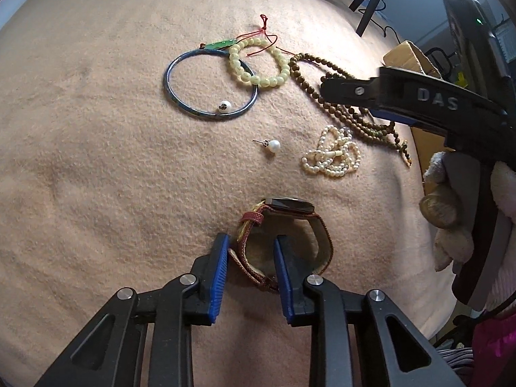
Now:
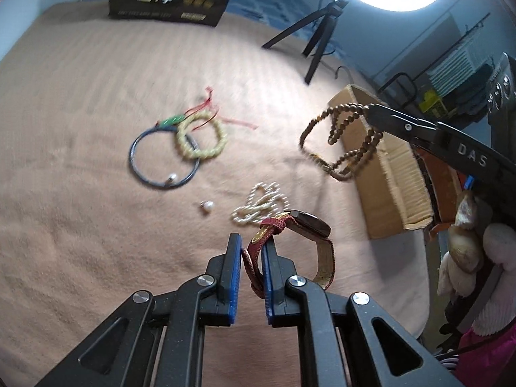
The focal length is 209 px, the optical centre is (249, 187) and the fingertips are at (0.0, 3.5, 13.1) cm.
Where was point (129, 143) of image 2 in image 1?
[164, 65]
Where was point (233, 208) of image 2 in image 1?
[303, 151]
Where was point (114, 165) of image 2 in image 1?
[142, 91]
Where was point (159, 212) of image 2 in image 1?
[205, 150]
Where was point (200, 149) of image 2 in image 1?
[259, 76]
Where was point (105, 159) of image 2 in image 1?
[130, 85]
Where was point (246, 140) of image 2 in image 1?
[310, 74]
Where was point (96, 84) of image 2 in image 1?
[121, 12]
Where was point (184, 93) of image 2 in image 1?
[232, 20]
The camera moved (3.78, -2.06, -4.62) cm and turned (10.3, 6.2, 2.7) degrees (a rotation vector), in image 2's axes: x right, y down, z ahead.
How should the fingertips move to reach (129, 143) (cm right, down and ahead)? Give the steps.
In image 1: (164, 65)
Lens distortion: too large to triangulate
Depth ~ 18.2 cm
Right of the camera ~ -12.1 cm
Down from the camera ~ -4.4 cm
Offset = (right, down, depth) - fingertips = (-12.1, -4.4, 18.2) - (0.0, 3.5, 13.1) = (-12.1, -7.9, 5.1) cm
Would closing now pinch that exact spot? no
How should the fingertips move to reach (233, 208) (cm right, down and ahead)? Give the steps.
In image 1: (303, 151)
Lens distortion: small
Corrected for the turn = (303, 151) rotated by (-10.3, -6.2, -2.7) degrees = (278, 187)
Shift in x = 278 - 233 = 45 px
Pixels from centre = 278 - 249 = 29 px
Depth = (focal length * move right - pixels from centre * move ahead) / shift = (209 * 3.78 - 29 * (-4.62)) / 45 = (790.02 - (-133.98)) / 45 = 924 / 45 = 20.5 cm
Right of the camera = (x - centre x) * depth / focal length = (233 - 249) * 20.5 / 209 = -1.6 cm
Down from the camera = (y - centre y) * depth / focal length = (208 - 187) * 20.5 / 209 = 2.1 cm
Offset = (right, down, depth) - fingertips = (-1.6, 2.1, 20.5) - (0.0, 3.5, 13.1) = (-1.6, -1.4, 7.4) cm
Would closing now pinch that exact spot? no
